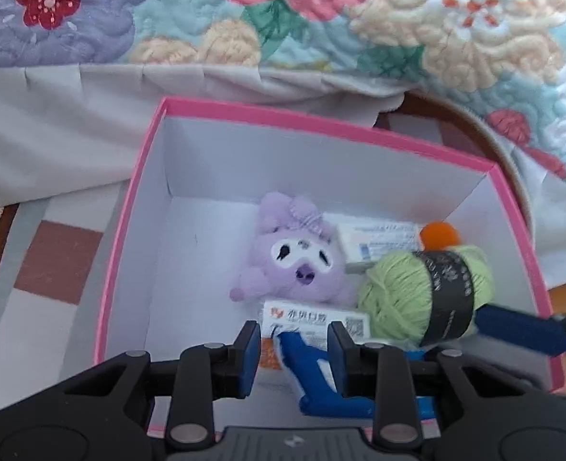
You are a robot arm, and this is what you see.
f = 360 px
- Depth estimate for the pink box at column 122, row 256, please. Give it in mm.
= 169
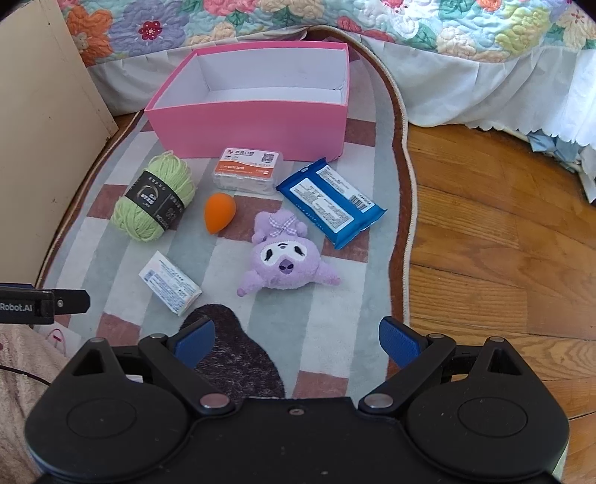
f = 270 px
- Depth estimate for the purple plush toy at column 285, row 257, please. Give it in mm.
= 287
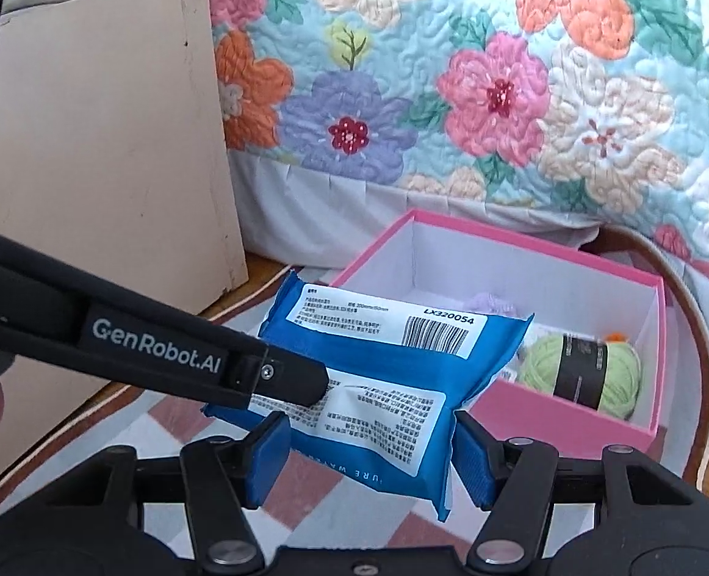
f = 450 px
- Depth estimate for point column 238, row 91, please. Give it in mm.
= 513
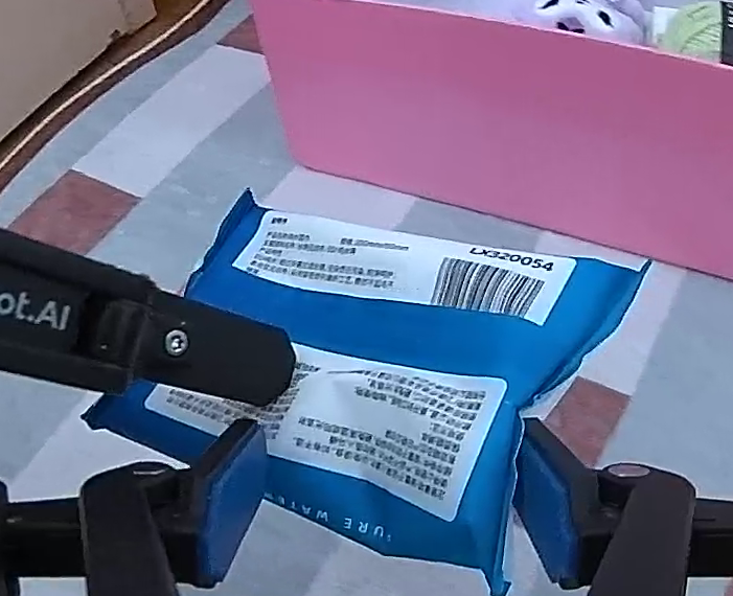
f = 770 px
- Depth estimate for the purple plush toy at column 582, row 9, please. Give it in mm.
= 397
